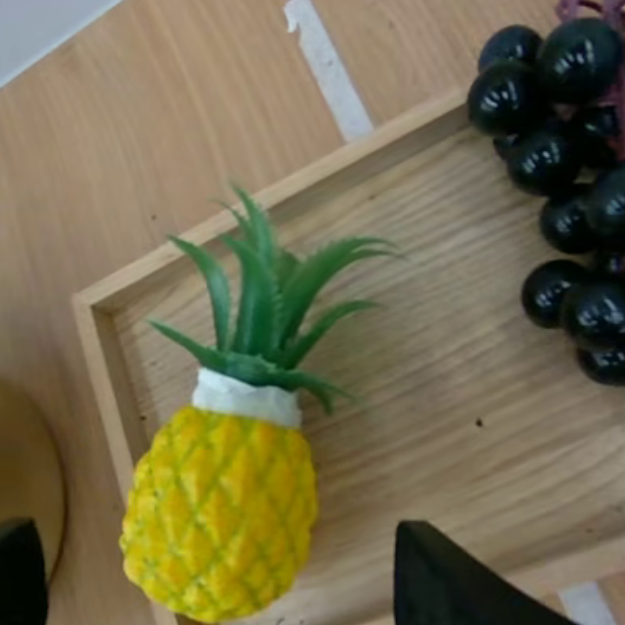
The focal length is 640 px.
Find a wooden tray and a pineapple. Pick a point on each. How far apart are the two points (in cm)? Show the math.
Wooden tray: at (477, 432), depth ≈ 21.2 cm
Pineapple: at (222, 513), depth ≈ 17.6 cm
Gap across the image ≈ 8.4 cm
Depth gap = 21.2 − 17.6 = 3.6 cm
Total distance = √(gap across the image² + depth gap²) = √(8.4² + 3.6²) = 9.1 cm
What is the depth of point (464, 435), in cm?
21.3
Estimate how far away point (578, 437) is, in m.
0.20
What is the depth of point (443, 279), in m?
0.22
